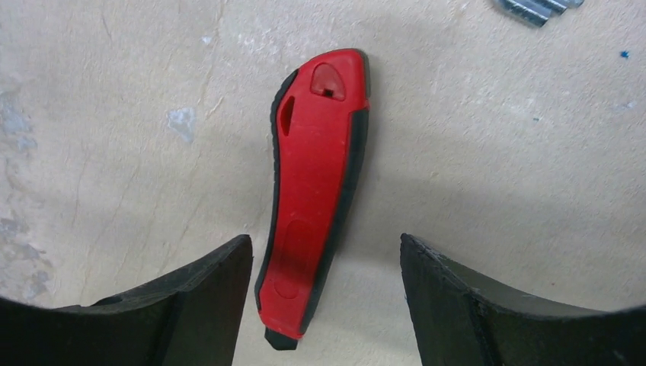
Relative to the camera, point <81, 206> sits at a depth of 19.4 cm.
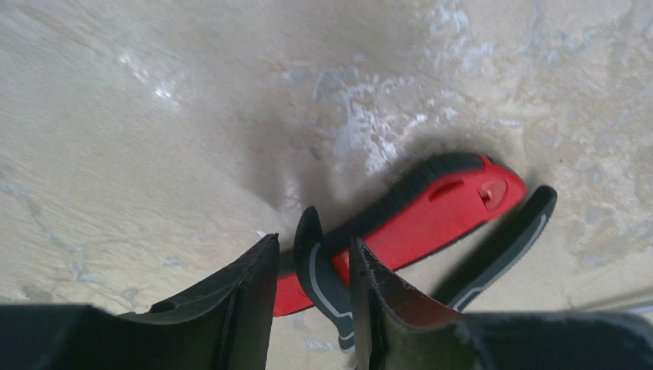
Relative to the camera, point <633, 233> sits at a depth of 18.2 cm.
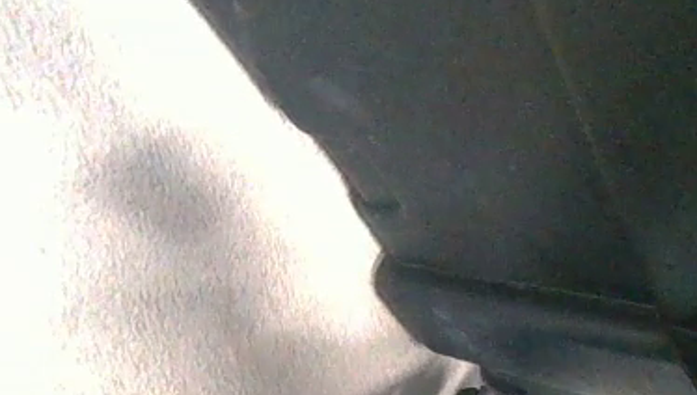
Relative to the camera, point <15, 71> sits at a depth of 10.1 cm.
